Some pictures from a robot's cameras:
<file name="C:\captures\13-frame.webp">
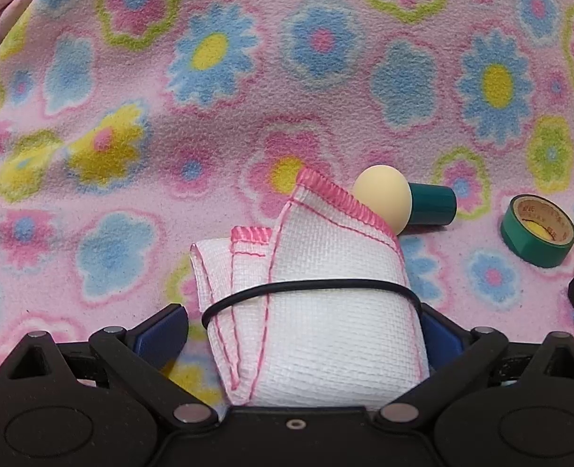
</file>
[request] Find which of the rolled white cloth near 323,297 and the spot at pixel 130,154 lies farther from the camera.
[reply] The spot at pixel 130,154
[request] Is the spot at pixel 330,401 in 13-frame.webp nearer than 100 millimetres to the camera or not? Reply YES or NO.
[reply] YES
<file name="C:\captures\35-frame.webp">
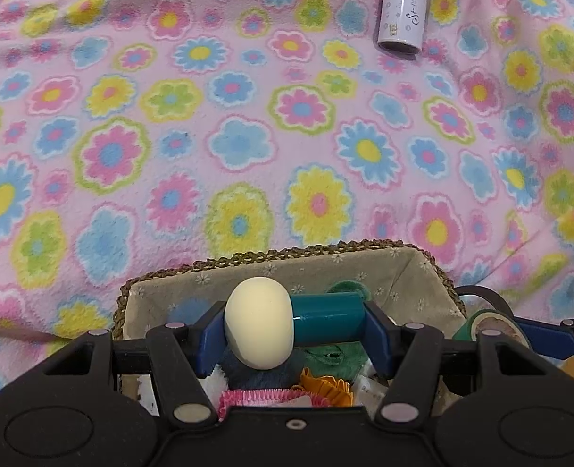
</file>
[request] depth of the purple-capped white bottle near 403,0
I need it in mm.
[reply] Around 376 millimetres
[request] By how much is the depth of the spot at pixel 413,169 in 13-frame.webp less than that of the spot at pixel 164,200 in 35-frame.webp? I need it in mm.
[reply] 41 millimetres
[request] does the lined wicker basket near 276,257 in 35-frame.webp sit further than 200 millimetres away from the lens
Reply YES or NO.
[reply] YES
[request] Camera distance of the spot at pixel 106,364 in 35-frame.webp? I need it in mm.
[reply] Around 76 millimetres
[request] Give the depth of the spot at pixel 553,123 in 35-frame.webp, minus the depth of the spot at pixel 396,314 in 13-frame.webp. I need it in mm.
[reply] 198 millimetres
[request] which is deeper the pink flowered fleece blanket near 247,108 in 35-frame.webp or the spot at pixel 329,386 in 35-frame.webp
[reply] The pink flowered fleece blanket near 247,108 in 35-frame.webp
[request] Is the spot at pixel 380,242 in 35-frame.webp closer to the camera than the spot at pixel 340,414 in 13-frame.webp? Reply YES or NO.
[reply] NO
